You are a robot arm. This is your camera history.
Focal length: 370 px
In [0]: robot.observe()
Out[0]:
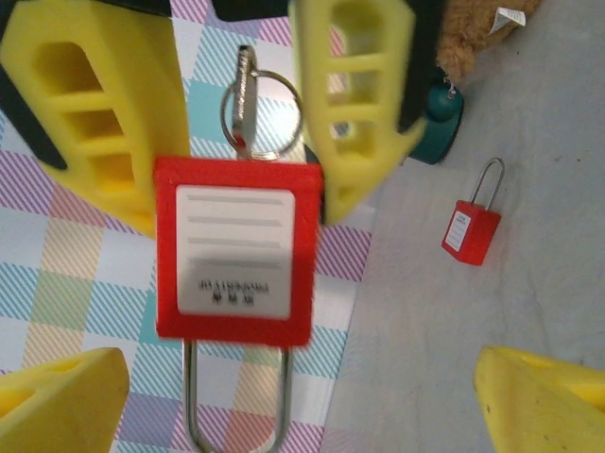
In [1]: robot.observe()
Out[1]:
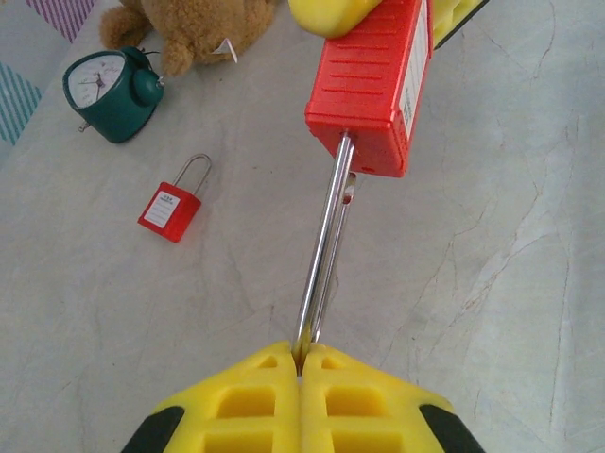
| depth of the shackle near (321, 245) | 3.3 in. |
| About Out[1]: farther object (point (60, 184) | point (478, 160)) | Point (60, 184). |
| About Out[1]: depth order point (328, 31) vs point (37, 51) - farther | Point (37, 51). |
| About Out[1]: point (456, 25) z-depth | 5.0 in. |
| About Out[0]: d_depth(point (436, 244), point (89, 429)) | 12.2 in. |
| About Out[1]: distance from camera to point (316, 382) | 2.8 in. |
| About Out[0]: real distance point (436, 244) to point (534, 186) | 5.4 in. |
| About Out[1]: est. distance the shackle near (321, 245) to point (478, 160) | 9.3 in. |
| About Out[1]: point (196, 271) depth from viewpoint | 12.6 in. |
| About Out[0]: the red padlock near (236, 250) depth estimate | 3.3 in. |
